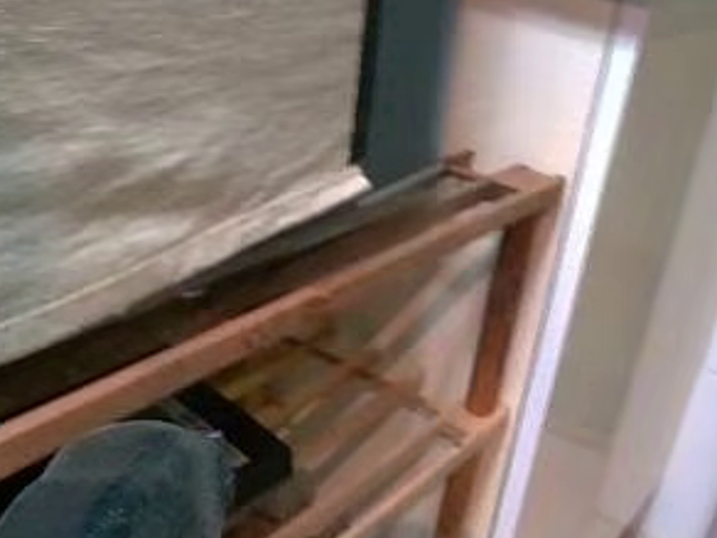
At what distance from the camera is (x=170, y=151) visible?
364 millimetres

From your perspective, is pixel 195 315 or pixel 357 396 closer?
pixel 195 315

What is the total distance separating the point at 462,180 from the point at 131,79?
319 mm

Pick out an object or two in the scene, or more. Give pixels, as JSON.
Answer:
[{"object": "wooden rack", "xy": [305, 438]}]

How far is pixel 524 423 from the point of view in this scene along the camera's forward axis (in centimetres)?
73.4

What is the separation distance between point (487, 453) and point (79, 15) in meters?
0.510

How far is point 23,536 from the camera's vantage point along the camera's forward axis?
72mm

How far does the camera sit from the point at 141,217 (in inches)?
14.21

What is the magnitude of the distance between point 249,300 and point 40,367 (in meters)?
0.099

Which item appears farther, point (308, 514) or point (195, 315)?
point (308, 514)

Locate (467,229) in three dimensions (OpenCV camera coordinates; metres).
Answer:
(0.063, -0.022, 0.565)

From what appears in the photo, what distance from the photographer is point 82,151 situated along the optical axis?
0.332 metres

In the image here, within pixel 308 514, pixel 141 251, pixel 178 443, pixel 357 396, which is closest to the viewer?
pixel 178 443

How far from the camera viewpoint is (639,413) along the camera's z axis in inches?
38.10

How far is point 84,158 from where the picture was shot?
0.334m

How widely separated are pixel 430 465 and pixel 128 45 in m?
0.413

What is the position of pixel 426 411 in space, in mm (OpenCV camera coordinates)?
(51, 106, 732)

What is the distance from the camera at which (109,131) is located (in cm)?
33.9
